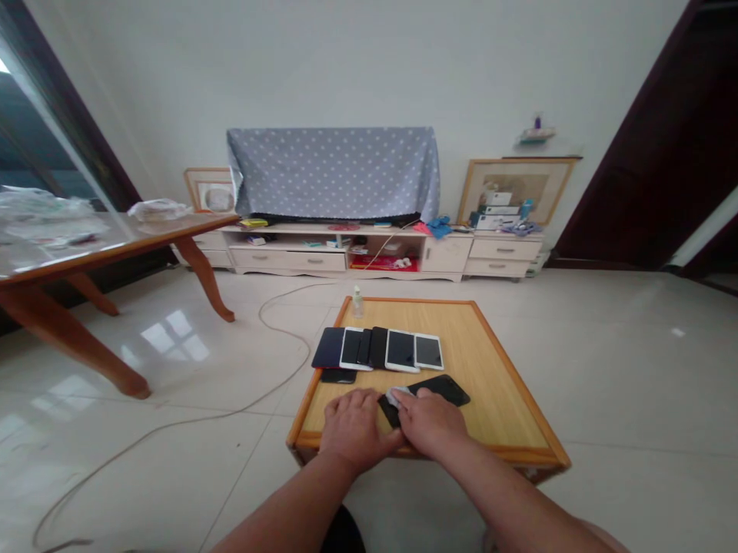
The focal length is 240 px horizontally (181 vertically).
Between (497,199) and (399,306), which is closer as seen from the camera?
(399,306)

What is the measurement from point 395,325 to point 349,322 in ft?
0.429

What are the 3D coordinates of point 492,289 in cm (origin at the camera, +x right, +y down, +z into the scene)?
(98.6, 13.7, 191.3)

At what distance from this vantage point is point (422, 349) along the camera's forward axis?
569 mm

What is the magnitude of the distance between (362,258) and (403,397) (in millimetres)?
1809

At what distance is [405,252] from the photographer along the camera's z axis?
203.3 cm

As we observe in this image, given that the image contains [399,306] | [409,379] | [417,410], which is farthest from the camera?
[399,306]

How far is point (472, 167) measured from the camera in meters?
1.758

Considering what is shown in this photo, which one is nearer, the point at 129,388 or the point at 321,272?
the point at 129,388

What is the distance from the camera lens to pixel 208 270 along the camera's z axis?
1235 millimetres

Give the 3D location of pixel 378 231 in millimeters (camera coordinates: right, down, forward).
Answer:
(76, -433, 1793)

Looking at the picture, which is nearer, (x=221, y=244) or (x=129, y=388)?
(x=129, y=388)

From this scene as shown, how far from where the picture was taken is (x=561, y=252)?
6.643ft

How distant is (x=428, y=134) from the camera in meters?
1.477

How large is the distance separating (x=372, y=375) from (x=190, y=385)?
983mm

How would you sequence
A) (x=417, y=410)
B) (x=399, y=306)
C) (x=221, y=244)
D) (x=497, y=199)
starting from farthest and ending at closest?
(x=221, y=244) > (x=497, y=199) > (x=399, y=306) > (x=417, y=410)

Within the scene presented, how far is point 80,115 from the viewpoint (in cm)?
172.4

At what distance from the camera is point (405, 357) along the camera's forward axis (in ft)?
1.777

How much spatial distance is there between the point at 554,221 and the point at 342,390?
2.234 m

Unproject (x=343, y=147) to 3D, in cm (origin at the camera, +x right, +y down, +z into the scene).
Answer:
(-15.2, -106.0, 157.1)

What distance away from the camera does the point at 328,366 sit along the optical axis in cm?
52.2

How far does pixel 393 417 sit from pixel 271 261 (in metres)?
1.847

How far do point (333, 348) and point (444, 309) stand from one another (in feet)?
1.275
